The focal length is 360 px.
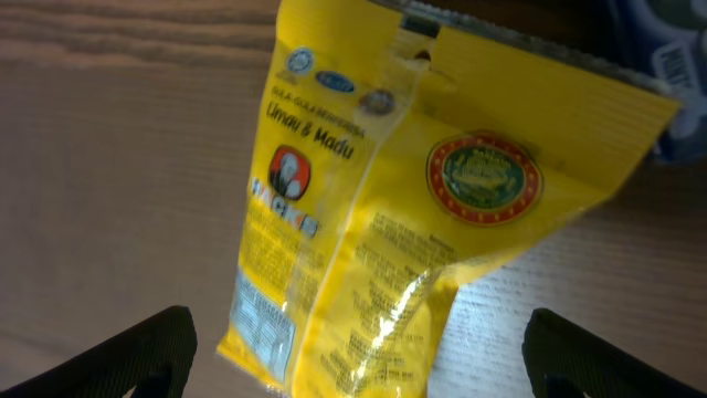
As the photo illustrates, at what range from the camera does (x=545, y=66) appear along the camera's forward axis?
0.279 feet

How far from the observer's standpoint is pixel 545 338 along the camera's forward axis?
8.6 cm

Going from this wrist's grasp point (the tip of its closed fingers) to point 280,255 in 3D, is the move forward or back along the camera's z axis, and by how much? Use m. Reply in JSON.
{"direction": "forward", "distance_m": 0.030}

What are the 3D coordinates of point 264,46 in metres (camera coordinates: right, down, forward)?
(-0.035, -0.058, 0.137)

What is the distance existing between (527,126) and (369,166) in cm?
4.2

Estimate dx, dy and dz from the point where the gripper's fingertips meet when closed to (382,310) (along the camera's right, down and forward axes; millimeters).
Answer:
(9, -1, 12)

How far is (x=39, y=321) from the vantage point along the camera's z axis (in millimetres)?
247

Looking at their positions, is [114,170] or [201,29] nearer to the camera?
[201,29]

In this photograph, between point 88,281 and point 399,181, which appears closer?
point 399,181

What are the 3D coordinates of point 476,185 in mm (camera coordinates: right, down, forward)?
(31, -4, 92)

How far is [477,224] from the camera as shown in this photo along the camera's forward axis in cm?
9.2

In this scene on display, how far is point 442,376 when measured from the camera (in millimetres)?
161

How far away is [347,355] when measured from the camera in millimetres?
117

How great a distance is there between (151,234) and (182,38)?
0.330 ft

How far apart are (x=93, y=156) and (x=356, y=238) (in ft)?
0.515

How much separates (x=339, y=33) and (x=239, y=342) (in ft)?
0.404

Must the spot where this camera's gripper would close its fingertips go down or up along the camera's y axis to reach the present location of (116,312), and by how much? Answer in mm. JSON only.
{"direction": "down", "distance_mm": 35}

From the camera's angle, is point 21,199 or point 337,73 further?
point 21,199

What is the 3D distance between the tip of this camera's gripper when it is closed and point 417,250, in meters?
0.027

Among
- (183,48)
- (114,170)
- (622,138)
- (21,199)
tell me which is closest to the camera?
(622,138)

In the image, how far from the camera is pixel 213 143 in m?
0.157

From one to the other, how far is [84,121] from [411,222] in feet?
0.572

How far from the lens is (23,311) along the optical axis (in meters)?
0.248

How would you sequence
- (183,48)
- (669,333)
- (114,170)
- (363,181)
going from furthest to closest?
(114,170) > (183,48) > (669,333) > (363,181)

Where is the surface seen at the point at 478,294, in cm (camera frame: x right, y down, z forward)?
(4.9, 3.8, 14.3)

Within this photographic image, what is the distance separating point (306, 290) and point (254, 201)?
3.6 cm

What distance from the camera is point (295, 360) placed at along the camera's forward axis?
131mm
